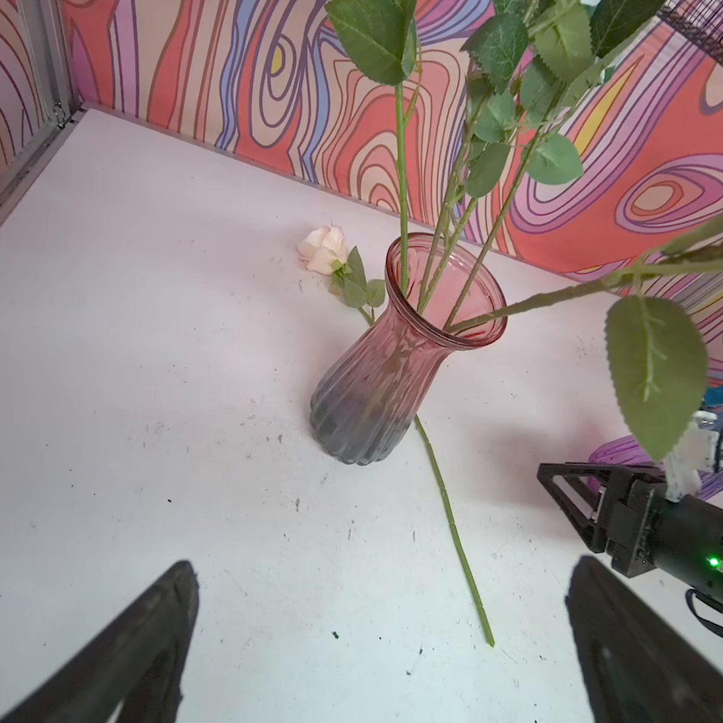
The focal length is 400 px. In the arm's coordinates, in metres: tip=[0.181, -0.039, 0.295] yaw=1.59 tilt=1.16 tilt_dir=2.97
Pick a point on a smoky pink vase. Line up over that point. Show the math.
Smoky pink vase: at (370, 393)
Going straight down, the gripper lands at: (224, 660)
Error right in the image ≈ 0.069 m
Error up in the image ≈ 0.169 m
Image right, in the arm's axes = (cos(yaw), sin(yaw)) = (cos(1.59), sin(1.59)) = (-0.019, 1.000)
Image up, in the arm's axes = (-sin(yaw), cos(yaw)) = (-1.000, -0.019)
Move = error right · image right + error up · image up = 0.069 · (-0.019, 1.000) + 0.169 · (-1.000, -0.019) = (-0.170, 0.066) m
Goal = tip + move = (0.181, -0.039) + (-0.170, 0.066) = (0.011, 0.027) m
Distance to move = √((-0.170)² + 0.066²) = 0.182 m
Already lined up (within 0.02 m)? 0.182 ≥ 0.02, so no
